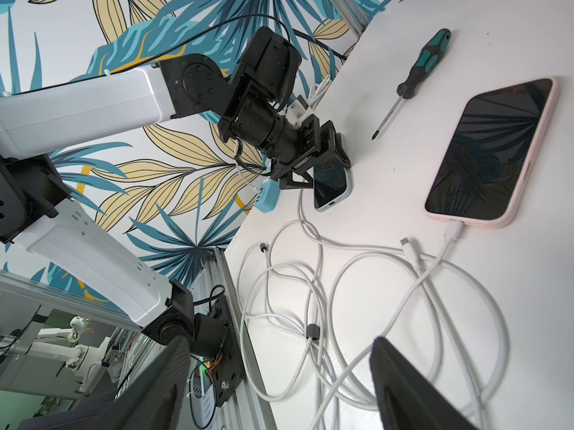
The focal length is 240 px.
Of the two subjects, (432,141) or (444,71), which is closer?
(432,141)

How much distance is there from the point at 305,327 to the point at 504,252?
0.220 metres

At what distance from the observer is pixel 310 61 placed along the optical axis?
677 millimetres

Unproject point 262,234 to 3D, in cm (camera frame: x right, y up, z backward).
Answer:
(-5.7, -4.1, -54.9)

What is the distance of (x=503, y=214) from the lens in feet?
0.711

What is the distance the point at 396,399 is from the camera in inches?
3.11

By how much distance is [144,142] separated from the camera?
577mm

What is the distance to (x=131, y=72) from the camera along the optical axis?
0.262 m

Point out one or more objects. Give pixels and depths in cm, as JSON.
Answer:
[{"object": "free plug", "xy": [405, 241], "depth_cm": 27.2}]

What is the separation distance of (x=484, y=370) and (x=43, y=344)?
146.7cm

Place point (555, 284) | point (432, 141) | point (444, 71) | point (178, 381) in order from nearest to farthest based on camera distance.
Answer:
point (178, 381) → point (555, 284) → point (432, 141) → point (444, 71)

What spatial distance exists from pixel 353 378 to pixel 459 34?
1.519 feet

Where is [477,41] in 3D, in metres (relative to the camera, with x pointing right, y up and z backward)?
(0.258, 0.221, -0.335)

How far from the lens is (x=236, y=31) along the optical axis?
583mm

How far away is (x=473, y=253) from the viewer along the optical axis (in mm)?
230

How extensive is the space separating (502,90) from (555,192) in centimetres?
12.6

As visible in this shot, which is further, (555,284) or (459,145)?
(459,145)

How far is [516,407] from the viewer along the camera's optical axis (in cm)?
17.0
